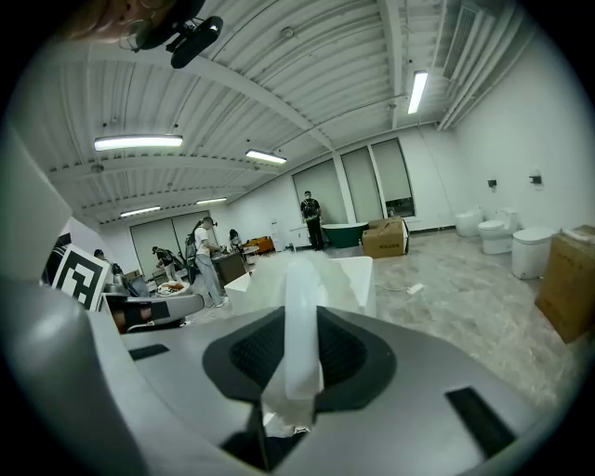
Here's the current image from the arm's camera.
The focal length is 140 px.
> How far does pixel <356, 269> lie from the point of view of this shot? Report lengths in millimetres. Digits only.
1323
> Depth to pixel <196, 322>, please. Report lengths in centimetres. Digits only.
165.7
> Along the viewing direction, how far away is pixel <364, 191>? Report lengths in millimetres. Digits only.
3534
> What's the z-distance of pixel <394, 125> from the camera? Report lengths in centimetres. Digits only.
229.4
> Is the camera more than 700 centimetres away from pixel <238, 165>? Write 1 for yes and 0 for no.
0
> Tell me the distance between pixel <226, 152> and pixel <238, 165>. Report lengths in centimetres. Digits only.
51.1
